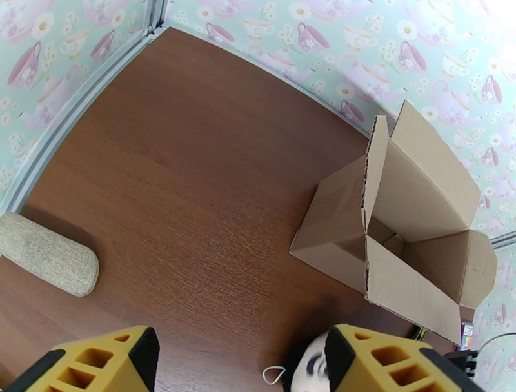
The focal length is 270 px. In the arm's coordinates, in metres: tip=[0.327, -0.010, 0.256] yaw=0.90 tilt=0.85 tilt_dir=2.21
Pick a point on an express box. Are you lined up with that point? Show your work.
Express box: at (400, 222)
Spot straight below the gripper: (187, 305)
Offset right in the image ≈ 0.351 m
Offset up in the image ≈ 0.122 m
Image right, in the arm's axes = (cos(yaw), sin(yaw)) = (cos(0.90), sin(0.90)) = (0.622, 0.783)
Image up, in the arm's axes = (-sin(yaw), cos(yaw)) = (-0.783, 0.622)
Move = offset right · image right + offset up · image up = 0.351 · (0.622, 0.783) + 0.122 · (-0.783, 0.622) = (0.123, 0.351) m
Goal = tip + move = (0.327, -0.010) + (0.123, 0.351) = (0.450, 0.341) m
Length of the move = √(0.123² + 0.351²) = 0.372 m
Lined up (within 0.02 m)? 0.372 ≥ 0.02, so no
